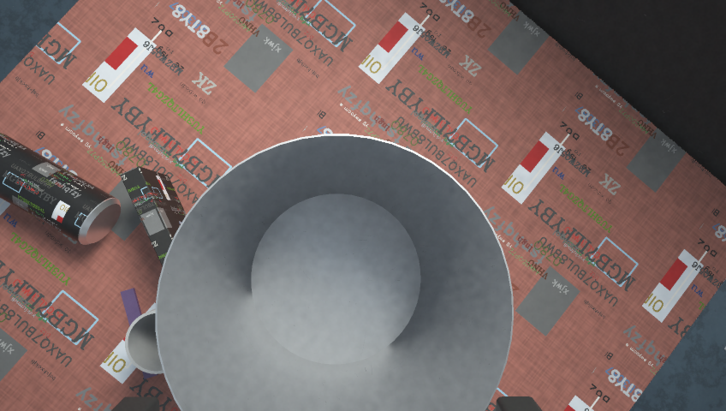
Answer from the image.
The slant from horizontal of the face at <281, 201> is 75°.
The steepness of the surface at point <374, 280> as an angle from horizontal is 0°.
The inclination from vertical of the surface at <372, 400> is 9°.
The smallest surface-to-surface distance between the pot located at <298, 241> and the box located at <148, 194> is 0.030 meters.
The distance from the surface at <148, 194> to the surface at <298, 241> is 0.151 meters.
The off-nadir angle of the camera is 5°.
